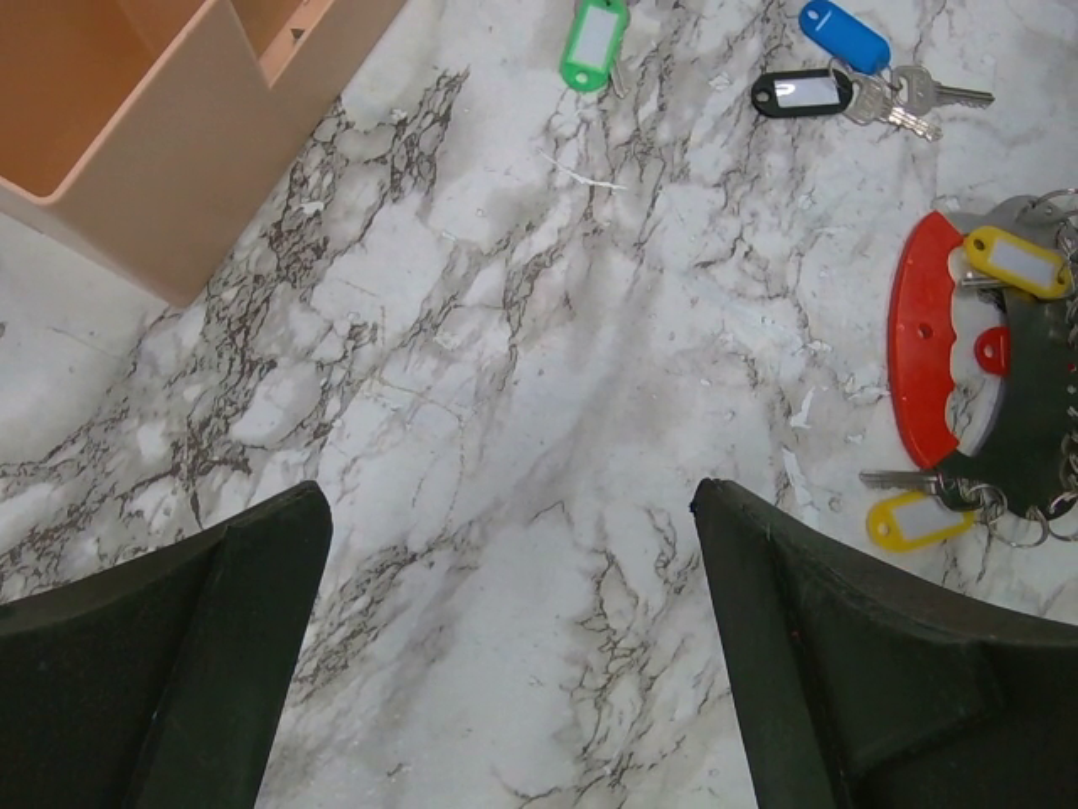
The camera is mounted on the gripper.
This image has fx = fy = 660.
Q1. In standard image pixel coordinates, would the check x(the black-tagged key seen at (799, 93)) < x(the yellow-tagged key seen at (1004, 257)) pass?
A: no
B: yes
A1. B

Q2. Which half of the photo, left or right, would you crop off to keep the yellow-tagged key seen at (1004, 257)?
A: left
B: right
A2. A

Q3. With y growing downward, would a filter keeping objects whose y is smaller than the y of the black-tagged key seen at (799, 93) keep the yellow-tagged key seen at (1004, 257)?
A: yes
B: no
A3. B

